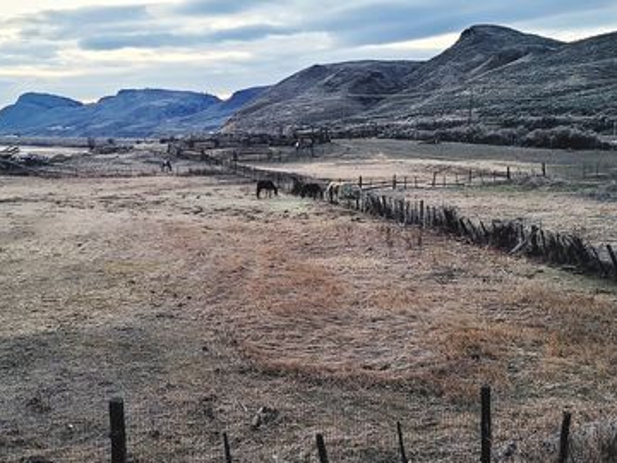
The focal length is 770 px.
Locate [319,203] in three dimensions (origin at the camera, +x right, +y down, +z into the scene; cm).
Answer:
(48, -124, 3362)

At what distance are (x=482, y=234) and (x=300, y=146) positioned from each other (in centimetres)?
4912

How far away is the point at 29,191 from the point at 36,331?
2949 centimetres

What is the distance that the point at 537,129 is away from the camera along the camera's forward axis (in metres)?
65.9

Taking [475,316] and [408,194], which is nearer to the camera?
[475,316]

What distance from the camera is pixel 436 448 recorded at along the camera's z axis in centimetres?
873

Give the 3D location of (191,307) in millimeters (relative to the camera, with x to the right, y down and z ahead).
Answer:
(-2284, 1483, 14878)

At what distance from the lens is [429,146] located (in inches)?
2602

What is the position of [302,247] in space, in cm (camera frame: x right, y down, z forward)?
(-17, 47, 2202)

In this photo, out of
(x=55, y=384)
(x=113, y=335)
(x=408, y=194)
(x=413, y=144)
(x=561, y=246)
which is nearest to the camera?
(x=55, y=384)

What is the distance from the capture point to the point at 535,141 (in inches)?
2374

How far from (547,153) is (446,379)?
154 feet

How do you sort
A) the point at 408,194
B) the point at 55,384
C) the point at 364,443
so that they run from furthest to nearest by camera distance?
the point at 408,194 → the point at 55,384 → the point at 364,443

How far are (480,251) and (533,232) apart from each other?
1680 mm

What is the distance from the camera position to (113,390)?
10.5m

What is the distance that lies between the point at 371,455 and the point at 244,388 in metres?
2.56

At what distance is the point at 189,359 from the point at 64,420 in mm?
2676

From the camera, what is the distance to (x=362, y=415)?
31.8 ft

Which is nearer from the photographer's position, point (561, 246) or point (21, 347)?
point (21, 347)

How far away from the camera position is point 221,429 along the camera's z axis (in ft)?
30.4

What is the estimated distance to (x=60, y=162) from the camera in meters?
68.6

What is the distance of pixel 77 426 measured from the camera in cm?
925

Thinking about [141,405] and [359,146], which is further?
[359,146]
